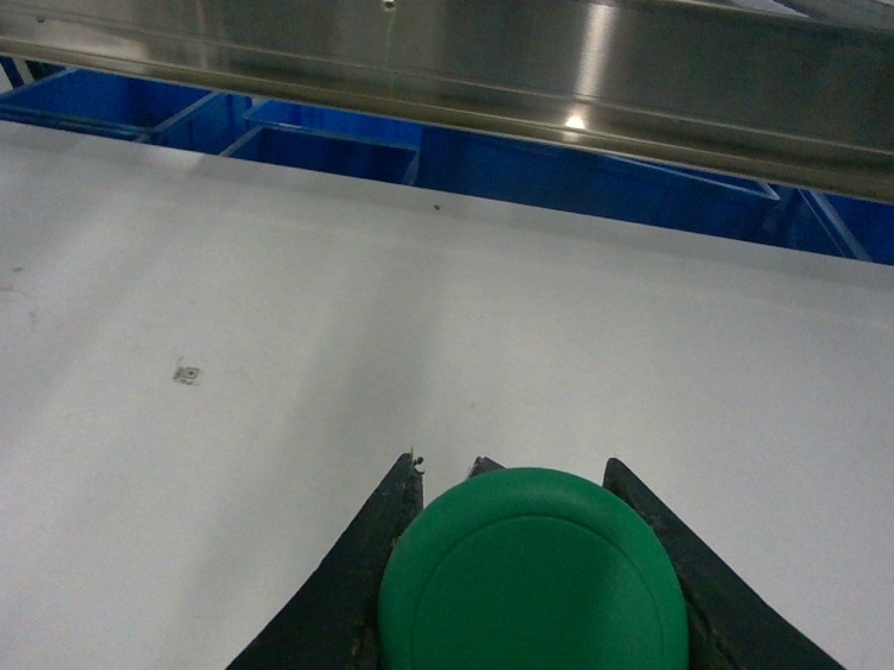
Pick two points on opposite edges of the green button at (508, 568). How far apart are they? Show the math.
Real span: about 3.6 cm
Edges: (384, 568), (675, 568)
Apparent span = 675 - 384 = 291 px
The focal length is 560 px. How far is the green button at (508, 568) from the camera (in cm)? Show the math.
Distance from the camera = focal length * real span / apparent span = 560 * 3.6 / 291 = 6.9 cm
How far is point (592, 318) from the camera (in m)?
0.398
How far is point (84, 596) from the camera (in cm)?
24.7
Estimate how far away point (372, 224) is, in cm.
44.2
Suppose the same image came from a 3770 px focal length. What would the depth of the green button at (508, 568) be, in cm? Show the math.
Distance from the camera = focal length * real span / apparent span = 3770 * 3.6 / 291 = 46.6 cm
